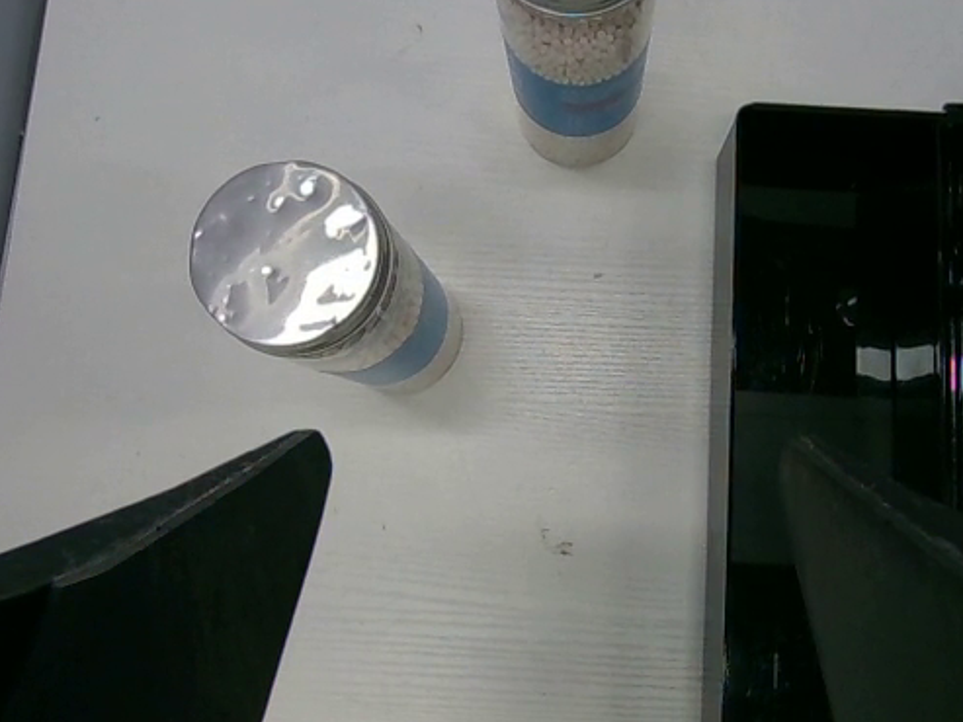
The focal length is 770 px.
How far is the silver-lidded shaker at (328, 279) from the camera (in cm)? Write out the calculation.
Physical size ~ 5.4 cm
Edge pixels: (304, 361), (357, 185)
Apparent size = sqrt((357 - 304)**2 + (361 - 185)**2) = 184 px
Depth = focal length * physical size / apparent size = 770 * 5.4 / 184 = 22.6 cm
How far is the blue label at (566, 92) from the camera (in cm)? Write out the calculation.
Physical size ~ 5.2 cm
Edge pixels: (516, 92), (639, 92)
Apparent size = 639 - 516 = 123 px
Depth = focal length * physical size / apparent size = 770 * 5.2 / 123 = 32.6 cm
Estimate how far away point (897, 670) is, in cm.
9.6
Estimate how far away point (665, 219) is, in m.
0.374
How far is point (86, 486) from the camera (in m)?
0.359
